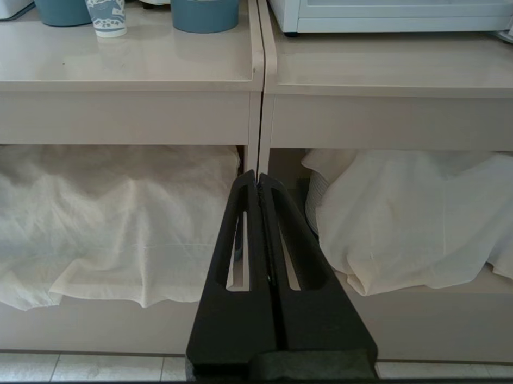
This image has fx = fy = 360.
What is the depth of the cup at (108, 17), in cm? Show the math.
Physical size ~ 5.2 cm
Edge pixels: (91, 19), (124, 17)
Size in pixels = sqrt((124 - 91)**2 + (19 - 17)**2) = 33 px
Depth = focal length * physical size / size in pixels = 360 * 5.2 / 33 = 56.7 cm
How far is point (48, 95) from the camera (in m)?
0.473
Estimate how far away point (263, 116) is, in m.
0.494
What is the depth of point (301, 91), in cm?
45.7
